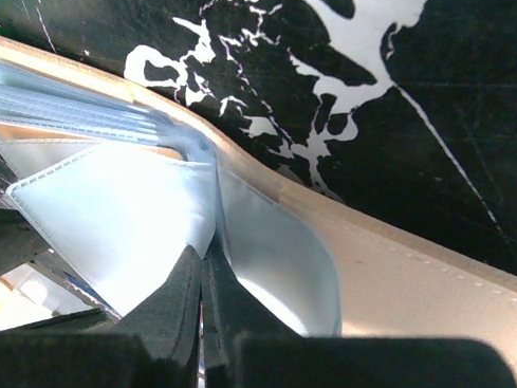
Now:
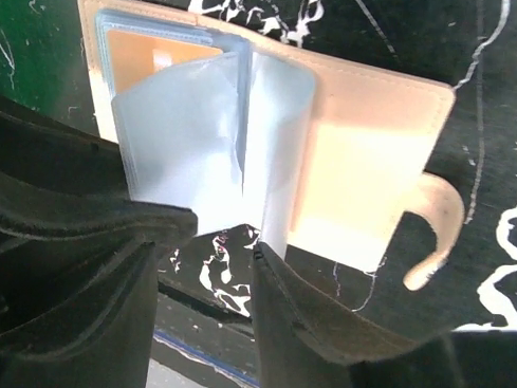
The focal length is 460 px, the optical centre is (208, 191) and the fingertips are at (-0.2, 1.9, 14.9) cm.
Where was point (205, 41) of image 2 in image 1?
[146, 140]
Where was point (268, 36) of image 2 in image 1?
[256, 143]
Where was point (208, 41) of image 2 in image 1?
[151, 140]
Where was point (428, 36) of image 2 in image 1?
out of view
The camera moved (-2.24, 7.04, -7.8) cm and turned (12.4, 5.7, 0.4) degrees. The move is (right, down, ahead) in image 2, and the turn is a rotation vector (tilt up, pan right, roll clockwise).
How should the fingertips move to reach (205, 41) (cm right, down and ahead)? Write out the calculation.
In image 1: (146, 140)
Lens distortion: small
With the camera's turn undone = (146, 140) rotated by (-12.4, -5.7, -0.4) degrees = (98, 241)
Disparity in y = 241 - 41 = 200 px
Pixels from centre = 241 - 191 = 50 px
Depth = (focal length * move down - pixels from centre * move ahead) / disparity = (460 * 7.04 - 50 * (-7.8)) / 200 = (3238.4 - (-390)) / 200 = 3628.4 / 200 = 18.1 cm
Right of the camera = (x - centre x) * depth / focal length = (205 - 208) * 18.1 / 460 = -0.1 cm
Down from the camera = (y - centre y) * depth / focal length = (41 - 191) * 18.1 / 460 = -5.9 cm
Offset = (right, down, depth) - fingertips = (-0.1, -5.9, 18.1) - (-0.2, 1.9, 14.9) = (0.1, -7.8, 3.2) cm
Between the fingers? no
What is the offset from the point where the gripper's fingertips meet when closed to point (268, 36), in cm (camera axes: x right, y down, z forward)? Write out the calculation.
In image 1: (256, 143)
Lens distortion: small
With the camera's turn undone = (256, 143) rotated by (-12.4, -5.7, -0.4) degrees = (210, 243)
Disparity in y = 243 - 36 = 207 px
Pixels from centre = 243 - 191 = 52 px
Depth = (focal length * move down - pixels from centre * move ahead) / disparity = (460 * 7.04 - 52 * (-7.8)) / 207 = (3238.4 - (-405.6)) / 207 = 3644 / 207 = 17.6 cm
Right of the camera = (x - centre x) * depth / focal length = (268 - 208) * 17.6 / 460 = 2.3 cm
Down from the camera = (y - centre y) * depth / focal length = (36 - 191) * 17.6 / 460 = -5.9 cm
Offset = (right, down, depth) - fingertips = (2.3, -5.9, 17.6) - (-0.2, 1.9, 14.9) = (2.5, -7.8, 2.7) cm
Between the fingers? no
